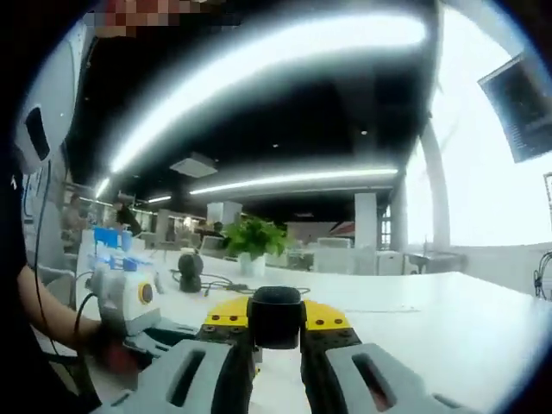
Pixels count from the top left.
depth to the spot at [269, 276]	93.3 cm
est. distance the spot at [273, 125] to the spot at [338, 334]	281.7 cm
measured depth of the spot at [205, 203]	478.1 cm
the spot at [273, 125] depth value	252.3 cm
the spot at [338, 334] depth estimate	6.8 cm
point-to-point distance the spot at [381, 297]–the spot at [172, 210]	541.8 cm
